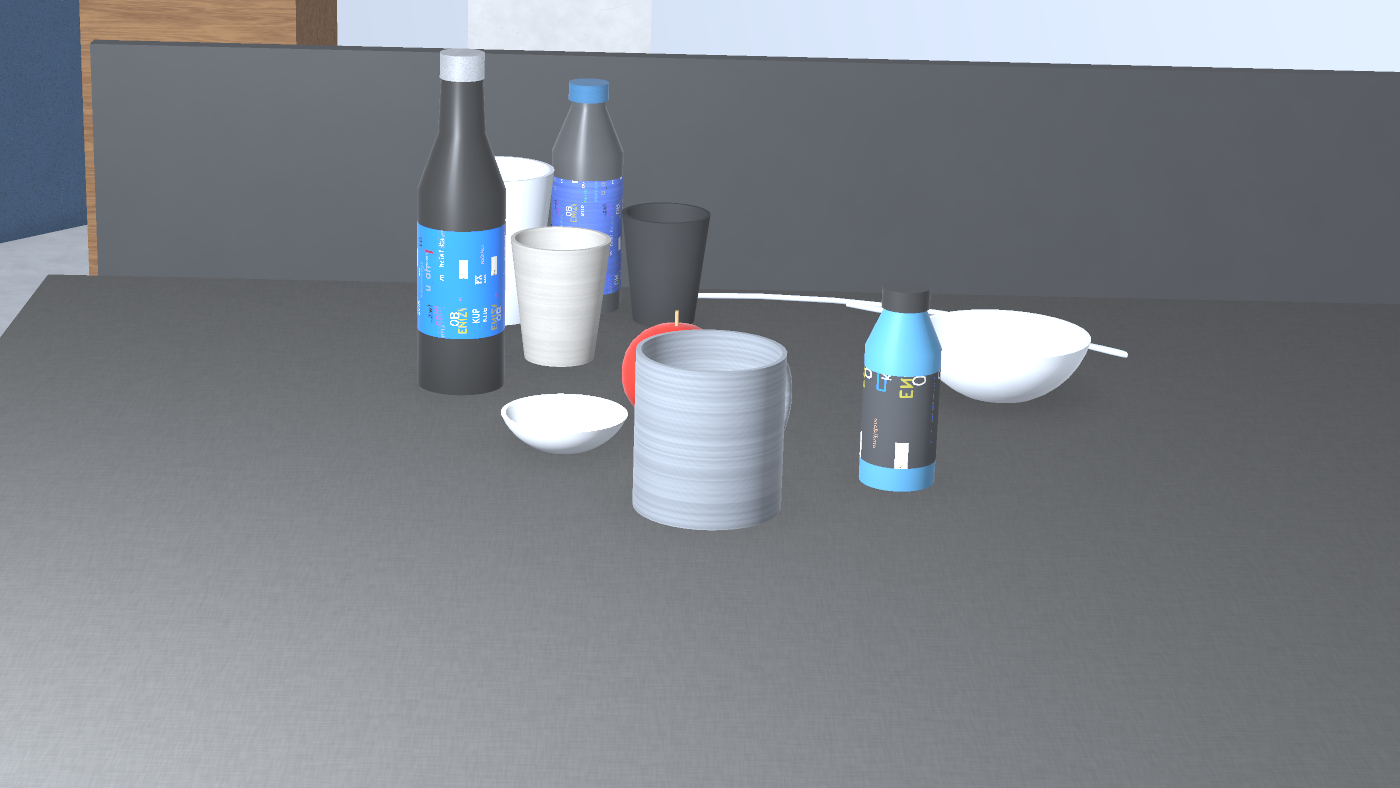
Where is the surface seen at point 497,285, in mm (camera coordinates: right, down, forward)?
(-138, -74, 1908)

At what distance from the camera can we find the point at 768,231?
2.462 m

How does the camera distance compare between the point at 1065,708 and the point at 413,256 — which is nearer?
the point at 1065,708

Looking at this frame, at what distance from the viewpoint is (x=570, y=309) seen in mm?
1970

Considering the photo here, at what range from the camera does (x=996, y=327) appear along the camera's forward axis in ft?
6.578

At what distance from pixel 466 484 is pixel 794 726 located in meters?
0.401

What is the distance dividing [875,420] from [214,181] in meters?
0.894

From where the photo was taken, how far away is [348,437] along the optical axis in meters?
1.823

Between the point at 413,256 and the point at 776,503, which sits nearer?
the point at 776,503

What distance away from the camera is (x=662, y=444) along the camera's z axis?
1.670 meters

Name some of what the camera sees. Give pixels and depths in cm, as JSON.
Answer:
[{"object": "bowl", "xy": [1011, 341], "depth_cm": 200.2}]

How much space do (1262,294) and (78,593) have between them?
127.9 cm

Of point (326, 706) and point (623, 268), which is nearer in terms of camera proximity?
point (326, 706)

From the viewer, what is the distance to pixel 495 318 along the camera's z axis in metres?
1.913

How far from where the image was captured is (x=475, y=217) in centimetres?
188.1

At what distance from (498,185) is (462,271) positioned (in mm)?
63

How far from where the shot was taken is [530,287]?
1.969 metres

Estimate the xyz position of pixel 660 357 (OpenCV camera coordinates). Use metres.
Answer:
(-0.024, -0.022, 1.722)
